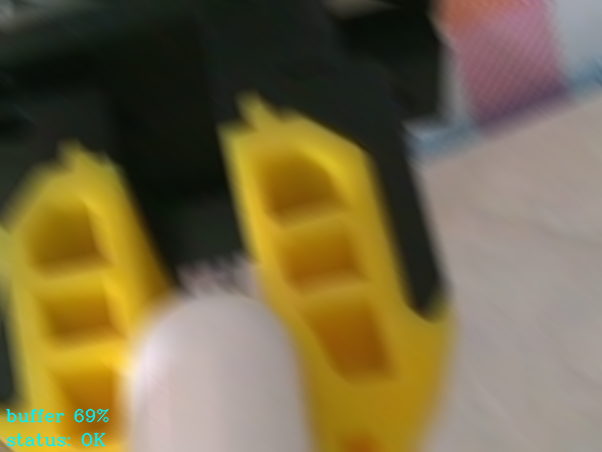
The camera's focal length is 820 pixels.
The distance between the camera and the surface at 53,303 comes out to 11 cm.
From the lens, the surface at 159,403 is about 9 cm away.
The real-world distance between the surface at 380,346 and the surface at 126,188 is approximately 4 cm.
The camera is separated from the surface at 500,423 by 50 cm.
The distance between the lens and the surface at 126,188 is 12 cm.
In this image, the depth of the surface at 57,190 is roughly 12 cm.
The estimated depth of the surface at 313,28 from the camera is 13 cm.
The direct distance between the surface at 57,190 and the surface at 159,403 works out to 4 cm.
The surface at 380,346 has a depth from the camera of 11 cm.
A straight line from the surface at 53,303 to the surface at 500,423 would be 44 cm long.
